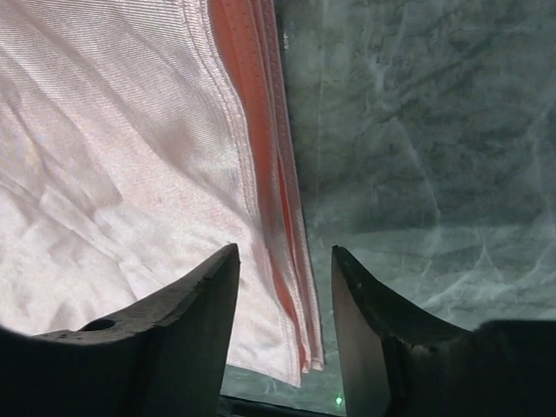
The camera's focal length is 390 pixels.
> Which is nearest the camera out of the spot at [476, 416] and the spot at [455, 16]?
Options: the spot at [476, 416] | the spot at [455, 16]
the spot at [476, 416]
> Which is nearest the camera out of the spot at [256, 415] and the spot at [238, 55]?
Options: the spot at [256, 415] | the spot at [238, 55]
the spot at [238, 55]
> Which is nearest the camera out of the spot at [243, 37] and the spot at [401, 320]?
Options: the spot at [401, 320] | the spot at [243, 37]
the spot at [401, 320]
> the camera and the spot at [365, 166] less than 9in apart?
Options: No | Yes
Yes
